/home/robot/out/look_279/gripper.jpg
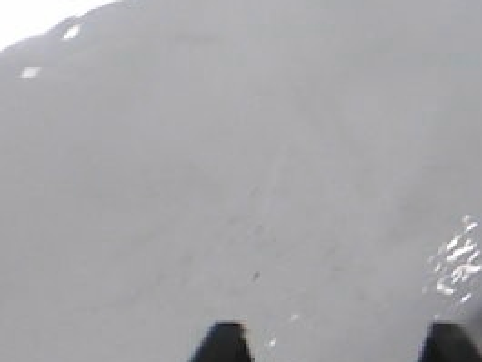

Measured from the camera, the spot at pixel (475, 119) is 367 mm away.
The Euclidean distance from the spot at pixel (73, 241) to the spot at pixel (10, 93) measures 55 mm.
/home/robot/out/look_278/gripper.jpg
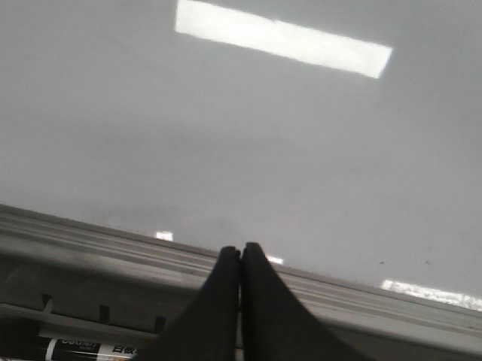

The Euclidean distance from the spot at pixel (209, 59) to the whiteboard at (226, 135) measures 38 mm.
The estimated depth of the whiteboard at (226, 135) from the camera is 180 mm.
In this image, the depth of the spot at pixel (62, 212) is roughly 172 mm.
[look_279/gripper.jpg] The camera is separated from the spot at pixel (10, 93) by 312 mm.
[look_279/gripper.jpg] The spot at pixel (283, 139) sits 337 mm from the camera.
